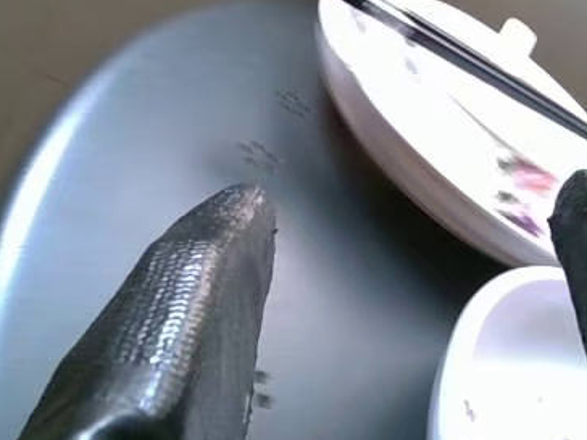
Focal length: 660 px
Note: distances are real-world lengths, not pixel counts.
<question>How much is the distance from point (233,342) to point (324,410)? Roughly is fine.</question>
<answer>5 inches</answer>
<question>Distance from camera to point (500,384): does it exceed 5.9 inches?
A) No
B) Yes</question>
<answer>B</answer>
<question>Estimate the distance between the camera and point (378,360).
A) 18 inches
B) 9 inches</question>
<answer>B</answer>
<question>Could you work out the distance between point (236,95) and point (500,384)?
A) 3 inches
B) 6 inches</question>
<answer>B</answer>
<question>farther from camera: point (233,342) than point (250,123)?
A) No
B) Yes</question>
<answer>A</answer>
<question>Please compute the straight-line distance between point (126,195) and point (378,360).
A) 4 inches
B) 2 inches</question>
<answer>A</answer>
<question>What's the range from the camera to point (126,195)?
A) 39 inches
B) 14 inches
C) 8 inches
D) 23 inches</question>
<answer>C</answer>
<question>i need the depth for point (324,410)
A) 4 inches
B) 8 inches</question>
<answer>B</answer>
